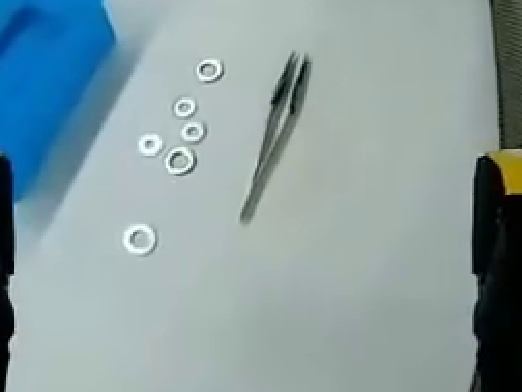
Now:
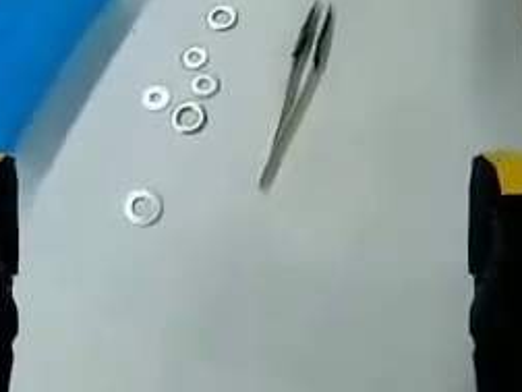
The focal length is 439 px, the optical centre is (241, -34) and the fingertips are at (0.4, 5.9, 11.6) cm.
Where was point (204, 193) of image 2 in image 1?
[195, 228]
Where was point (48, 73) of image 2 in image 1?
[55, 123]
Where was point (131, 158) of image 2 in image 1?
[129, 198]
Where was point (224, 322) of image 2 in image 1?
[214, 337]
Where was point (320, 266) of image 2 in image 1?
[299, 287]
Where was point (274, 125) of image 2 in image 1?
[254, 165]
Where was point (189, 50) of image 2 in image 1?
[179, 101]
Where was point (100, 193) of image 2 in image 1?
[101, 231]
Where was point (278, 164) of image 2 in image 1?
[258, 199]
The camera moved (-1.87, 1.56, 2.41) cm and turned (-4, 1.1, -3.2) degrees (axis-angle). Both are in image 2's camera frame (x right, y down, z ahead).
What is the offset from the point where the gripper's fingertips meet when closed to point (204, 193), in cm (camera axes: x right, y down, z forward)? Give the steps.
Match in image 1: (195, 228)
Lens distortion: too large to triangulate
Depth ≈ 19.4 cm
Right of the camera ≈ -1.8 cm
Down from the camera ≈ 11.1 cm
From the fingertips = (right, down, depth) − fingertips = (-1.8, 11.1, 19.4) − (0.4, 5.9, 11.6) = (-2.2, 5.2, 7.8) cm
Is that point where the fingertips would close? no
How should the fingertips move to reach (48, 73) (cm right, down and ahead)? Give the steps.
Match in image 1: (55, 123)
Lens distortion: too large to triangulate
Depth ≈ 23.9 cm
Right of the camera ≈ -11.5 cm
Down from the camera ≈ 6.4 cm
From the fingertips = (right, down, depth) − fingertips = (-11.5, 6.4, 23.9) − (0.4, 5.9, 11.6) = (-11.9, 0.5, 12.3) cm
Is that point where the fingertips would close? no
